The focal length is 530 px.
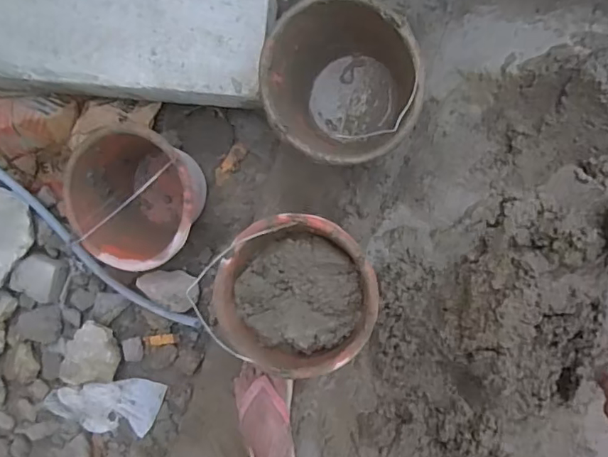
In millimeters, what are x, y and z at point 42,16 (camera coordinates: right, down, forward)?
(-453, -365, 905)

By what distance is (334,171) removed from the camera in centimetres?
89.4

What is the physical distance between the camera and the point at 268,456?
2.739ft

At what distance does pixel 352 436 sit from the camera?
3.046ft

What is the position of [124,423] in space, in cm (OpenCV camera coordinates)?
(-35.4, 38.3, 101.5)

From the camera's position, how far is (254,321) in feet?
2.653

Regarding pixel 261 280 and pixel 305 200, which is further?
pixel 305 200

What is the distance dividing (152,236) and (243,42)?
397mm

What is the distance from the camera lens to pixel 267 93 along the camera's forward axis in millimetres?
776

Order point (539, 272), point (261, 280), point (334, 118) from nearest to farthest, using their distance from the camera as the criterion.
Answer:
point (539, 272), point (261, 280), point (334, 118)

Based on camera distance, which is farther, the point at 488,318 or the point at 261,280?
the point at 261,280

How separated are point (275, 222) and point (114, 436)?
0.590 m

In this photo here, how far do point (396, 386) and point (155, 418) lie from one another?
0.467 metres

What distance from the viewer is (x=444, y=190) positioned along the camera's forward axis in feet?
3.257

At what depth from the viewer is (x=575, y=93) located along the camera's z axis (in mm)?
893

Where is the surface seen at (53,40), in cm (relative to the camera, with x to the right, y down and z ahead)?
(-43.6, -32.6, 90.9)

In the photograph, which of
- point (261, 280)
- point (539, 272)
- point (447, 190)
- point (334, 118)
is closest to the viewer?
point (539, 272)

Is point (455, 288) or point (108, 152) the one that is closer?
point (455, 288)

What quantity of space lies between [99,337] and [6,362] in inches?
9.14

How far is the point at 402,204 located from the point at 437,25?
12.19 inches

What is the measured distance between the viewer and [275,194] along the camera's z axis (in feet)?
3.080

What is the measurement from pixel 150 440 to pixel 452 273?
730mm

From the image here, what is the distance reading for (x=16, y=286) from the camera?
1015 millimetres
